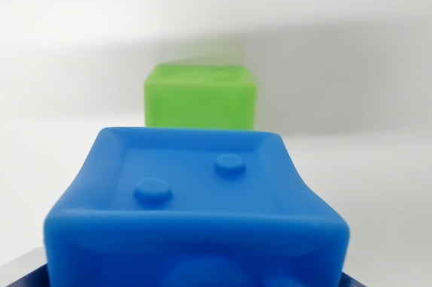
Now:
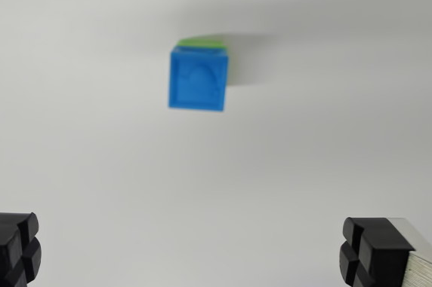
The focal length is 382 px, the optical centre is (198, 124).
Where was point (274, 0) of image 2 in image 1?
out of view
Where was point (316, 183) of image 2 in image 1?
out of view
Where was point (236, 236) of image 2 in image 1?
out of view
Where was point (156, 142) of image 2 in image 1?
hidden
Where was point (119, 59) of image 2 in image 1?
[41, 102]
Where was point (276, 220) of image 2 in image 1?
out of view
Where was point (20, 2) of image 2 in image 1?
out of view
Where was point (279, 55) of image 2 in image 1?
[350, 92]
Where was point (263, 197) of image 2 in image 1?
out of view
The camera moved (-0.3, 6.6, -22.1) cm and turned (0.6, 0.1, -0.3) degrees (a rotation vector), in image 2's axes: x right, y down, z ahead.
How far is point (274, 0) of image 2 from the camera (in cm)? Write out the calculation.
Match in image 1: out of view, so can't triangulate
Depth by eye ≈ 43.8 cm
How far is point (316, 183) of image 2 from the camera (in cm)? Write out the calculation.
Match in image 1: out of view, so can't triangulate
Depth by eye ≈ 50.3 cm
